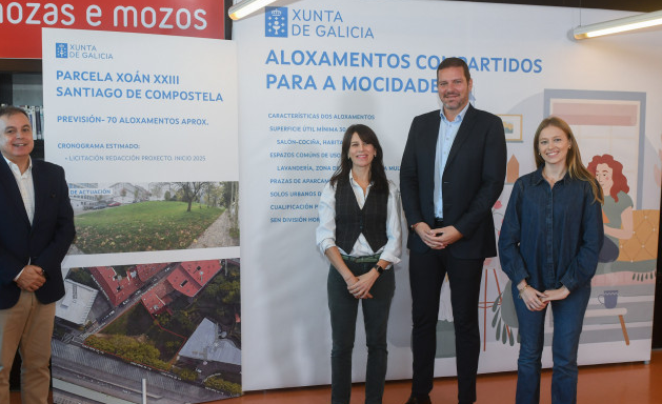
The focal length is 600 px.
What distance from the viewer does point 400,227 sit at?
135 inches

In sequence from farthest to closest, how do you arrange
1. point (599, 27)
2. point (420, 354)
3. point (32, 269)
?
point (599, 27), point (420, 354), point (32, 269)

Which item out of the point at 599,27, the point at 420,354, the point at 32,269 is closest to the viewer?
the point at 32,269

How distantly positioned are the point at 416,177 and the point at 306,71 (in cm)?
115

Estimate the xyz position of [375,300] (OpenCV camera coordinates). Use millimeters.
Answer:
(248, 554, 3362)

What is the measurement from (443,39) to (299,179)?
4.78ft

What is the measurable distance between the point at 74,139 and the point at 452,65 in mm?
2236

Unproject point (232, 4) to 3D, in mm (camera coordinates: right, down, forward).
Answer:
(-698, -1390, 4220)

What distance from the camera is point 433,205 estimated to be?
3.45 metres

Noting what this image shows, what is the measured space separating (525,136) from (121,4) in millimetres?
3043

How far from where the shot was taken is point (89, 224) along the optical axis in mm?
3532

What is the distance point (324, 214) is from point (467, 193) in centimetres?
81

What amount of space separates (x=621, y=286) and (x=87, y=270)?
13.0 ft

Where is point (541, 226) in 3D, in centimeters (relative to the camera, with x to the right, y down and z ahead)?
(107, 13, 308)

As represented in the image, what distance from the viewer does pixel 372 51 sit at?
4.21 m

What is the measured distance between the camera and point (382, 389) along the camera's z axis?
347 cm

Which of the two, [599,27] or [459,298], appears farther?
[599,27]

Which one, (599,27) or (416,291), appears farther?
(599,27)

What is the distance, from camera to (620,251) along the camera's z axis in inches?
188

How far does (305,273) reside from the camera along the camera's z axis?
163 inches

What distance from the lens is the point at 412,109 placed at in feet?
14.1

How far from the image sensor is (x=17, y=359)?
4.21 m
